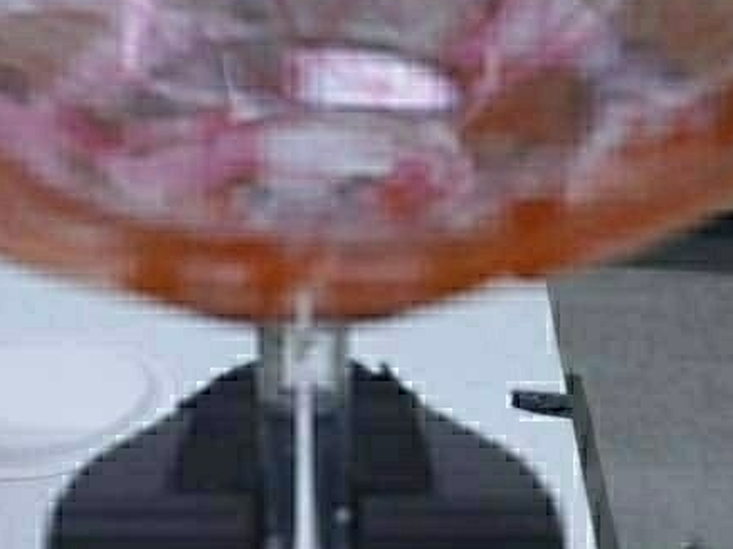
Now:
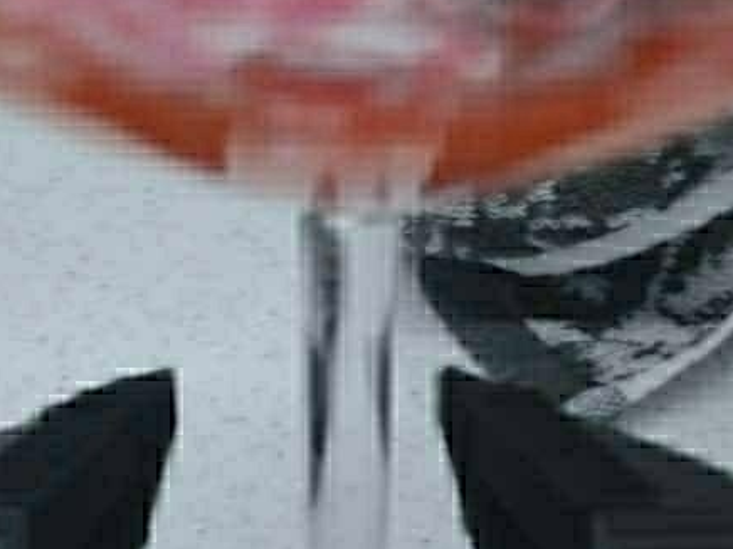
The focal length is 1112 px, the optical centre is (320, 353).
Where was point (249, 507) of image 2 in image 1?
out of view
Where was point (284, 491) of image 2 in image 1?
out of view
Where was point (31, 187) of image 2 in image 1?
out of view
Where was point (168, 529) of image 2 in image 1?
out of view
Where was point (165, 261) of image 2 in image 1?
out of view
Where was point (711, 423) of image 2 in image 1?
out of view
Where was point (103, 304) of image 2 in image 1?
out of view
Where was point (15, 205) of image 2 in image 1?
out of view
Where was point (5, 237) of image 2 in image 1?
out of view
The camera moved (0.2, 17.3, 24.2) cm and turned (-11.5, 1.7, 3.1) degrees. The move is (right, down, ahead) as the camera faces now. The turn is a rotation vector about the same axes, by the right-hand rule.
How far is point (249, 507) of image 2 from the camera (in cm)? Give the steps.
In image 1: out of view, so can't triangulate
Estimated depth ~ 19.2 cm
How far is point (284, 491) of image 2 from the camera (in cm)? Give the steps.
In image 1: out of view, so can't triangulate
Estimated depth ~ 19.4 cm
